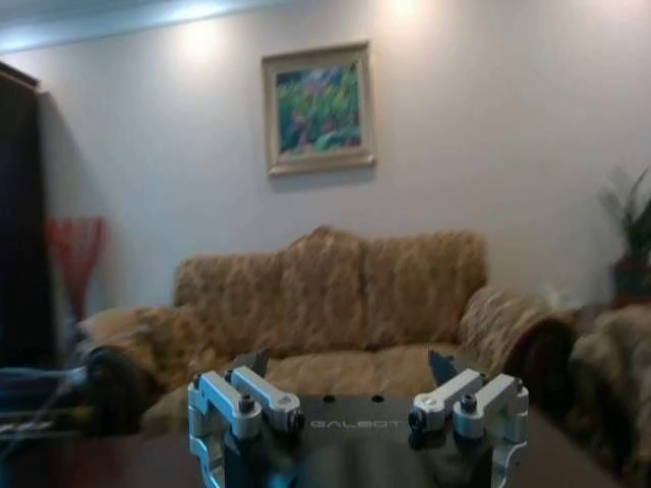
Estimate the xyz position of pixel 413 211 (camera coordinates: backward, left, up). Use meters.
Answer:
(-2.329, -0.603, 0.200)

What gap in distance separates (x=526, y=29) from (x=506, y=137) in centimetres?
57.1

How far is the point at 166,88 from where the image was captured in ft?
8.241

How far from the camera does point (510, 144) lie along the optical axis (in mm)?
2264

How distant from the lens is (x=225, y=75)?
246.6 cm

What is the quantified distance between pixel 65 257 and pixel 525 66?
3390 millimetres

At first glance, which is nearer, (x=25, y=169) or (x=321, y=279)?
(x=321, y=279)

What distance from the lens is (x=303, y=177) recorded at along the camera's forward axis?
7.903 feet

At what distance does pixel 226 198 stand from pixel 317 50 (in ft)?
3.431

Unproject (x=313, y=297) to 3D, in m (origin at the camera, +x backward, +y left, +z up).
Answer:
(-2.079, 0.087, -0.223)

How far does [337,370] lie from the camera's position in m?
1.673

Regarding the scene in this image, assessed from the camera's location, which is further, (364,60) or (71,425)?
(364,60)

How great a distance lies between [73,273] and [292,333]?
167.8 cm

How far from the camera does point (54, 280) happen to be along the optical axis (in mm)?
2613

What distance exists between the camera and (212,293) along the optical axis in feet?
7.028

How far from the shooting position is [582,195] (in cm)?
222.4

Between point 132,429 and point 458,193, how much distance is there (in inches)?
86.19

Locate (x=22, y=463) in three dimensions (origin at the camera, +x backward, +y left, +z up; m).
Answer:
(-1.032, 0.952, -0.501)

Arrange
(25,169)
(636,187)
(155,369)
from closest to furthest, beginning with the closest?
1. (155,369)
2. (636,187)
3. (25,169)

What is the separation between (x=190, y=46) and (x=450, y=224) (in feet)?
7.082

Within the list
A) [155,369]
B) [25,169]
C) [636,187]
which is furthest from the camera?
[25,169]

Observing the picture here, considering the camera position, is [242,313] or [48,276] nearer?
[242,313]

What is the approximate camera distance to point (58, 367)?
2.090 metres
